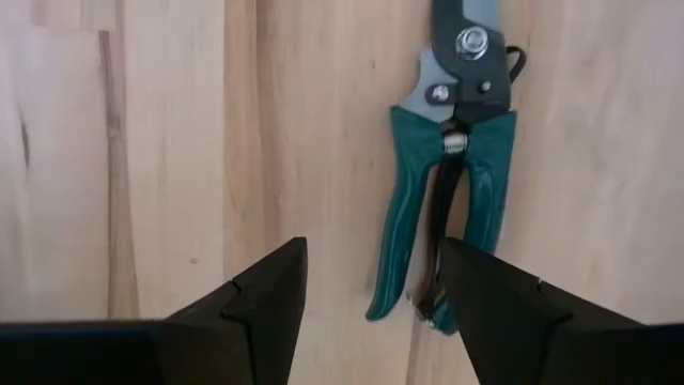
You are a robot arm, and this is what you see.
Q1. The gripper tips — how far from the pruning shears at column 447, row 175, in inches?
A1. 2.2 inches

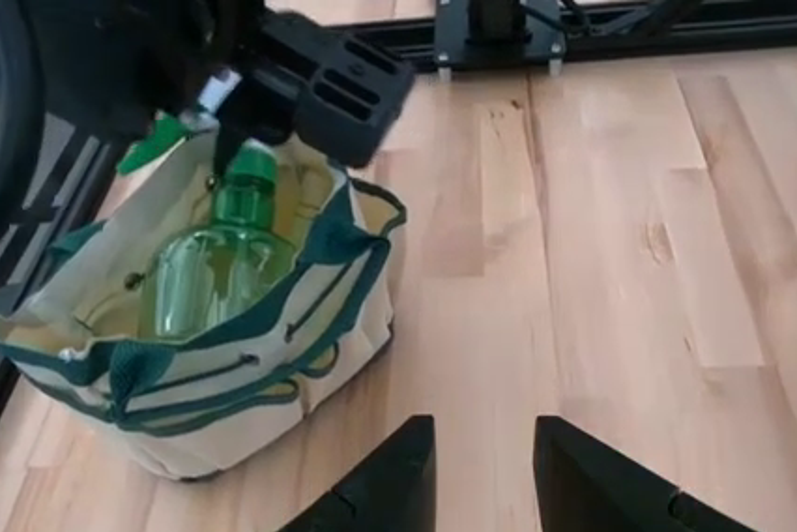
Q2. The gripper tips — how far from the bottle at column 217, row 253, in inches?
A2. 9.2 inches

